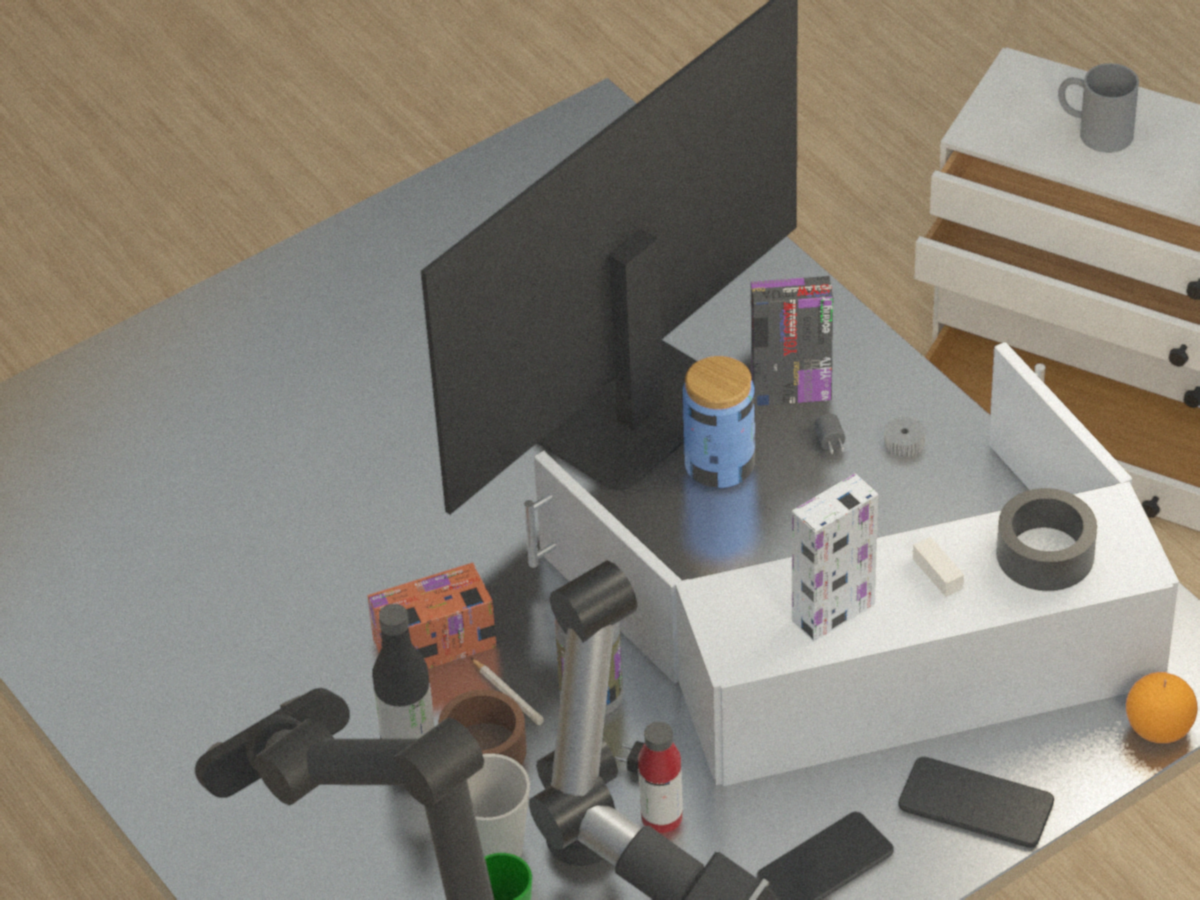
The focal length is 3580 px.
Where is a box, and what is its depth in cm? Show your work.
Pixel: (441, 614)
Edges: (419, 579), (445, 662)
Size in the image = √((445 − 419)² + (662 − 579)²) = 87 px
Physical size ≈ 9.8 cm
Depth = focal length × physical size / size in the image = 3580 × 9.8 / 87 = 403.3 cm
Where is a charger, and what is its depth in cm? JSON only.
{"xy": [830, 432], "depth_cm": 416.8}
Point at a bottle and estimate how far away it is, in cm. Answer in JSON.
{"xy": [660, 779], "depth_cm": 374.7}
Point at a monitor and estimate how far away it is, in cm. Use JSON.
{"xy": [614, 270], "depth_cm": 403.4}
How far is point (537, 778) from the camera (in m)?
3.871
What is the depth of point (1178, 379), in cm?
494.3
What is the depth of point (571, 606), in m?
3.437
